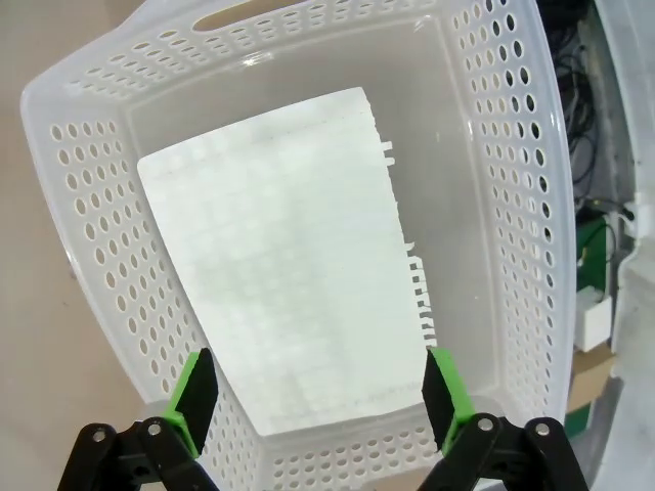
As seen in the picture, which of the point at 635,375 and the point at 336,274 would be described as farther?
the point at 635,375

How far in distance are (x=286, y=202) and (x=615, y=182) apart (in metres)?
1.38

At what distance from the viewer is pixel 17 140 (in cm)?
17.7

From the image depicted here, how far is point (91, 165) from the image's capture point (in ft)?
0.48

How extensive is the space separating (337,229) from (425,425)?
0.16m

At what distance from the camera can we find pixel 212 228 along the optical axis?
20.2 centimetres

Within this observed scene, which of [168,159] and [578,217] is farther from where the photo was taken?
[578,217]

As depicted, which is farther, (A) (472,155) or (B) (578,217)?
(B) (578,217)

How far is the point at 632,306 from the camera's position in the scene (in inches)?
41.97

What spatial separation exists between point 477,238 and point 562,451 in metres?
0.16

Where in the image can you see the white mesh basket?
(91,184)

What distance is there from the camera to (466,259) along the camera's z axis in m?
0.22

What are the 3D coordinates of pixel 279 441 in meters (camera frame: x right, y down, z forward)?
(-0.036, 0.142, 0.257)

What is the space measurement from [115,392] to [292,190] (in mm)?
209

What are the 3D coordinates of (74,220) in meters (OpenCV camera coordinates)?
(-0.106, -0.014, 0.130)

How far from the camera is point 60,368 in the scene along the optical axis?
0.23 m

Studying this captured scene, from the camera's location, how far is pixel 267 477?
0.23 metres

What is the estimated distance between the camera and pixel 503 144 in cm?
16.8
